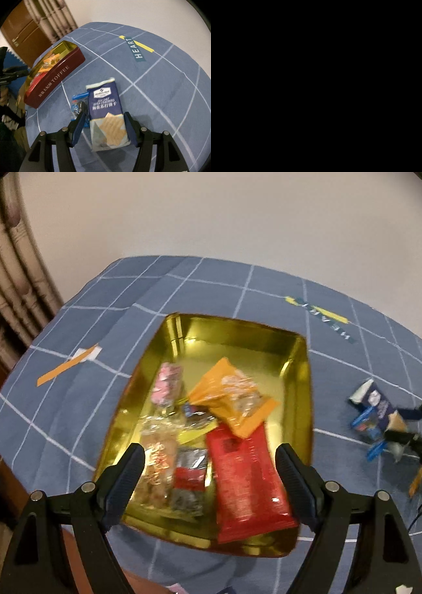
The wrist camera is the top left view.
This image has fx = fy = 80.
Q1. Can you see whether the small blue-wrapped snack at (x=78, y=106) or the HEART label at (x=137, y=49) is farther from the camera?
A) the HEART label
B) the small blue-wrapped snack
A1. A) the HEART label

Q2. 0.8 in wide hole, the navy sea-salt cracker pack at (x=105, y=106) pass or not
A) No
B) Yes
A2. A) No

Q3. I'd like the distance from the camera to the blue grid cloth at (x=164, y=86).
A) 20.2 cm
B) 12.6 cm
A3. B) 12.6 cm

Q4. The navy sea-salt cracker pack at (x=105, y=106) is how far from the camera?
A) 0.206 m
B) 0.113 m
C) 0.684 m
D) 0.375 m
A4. B) 0.113 m

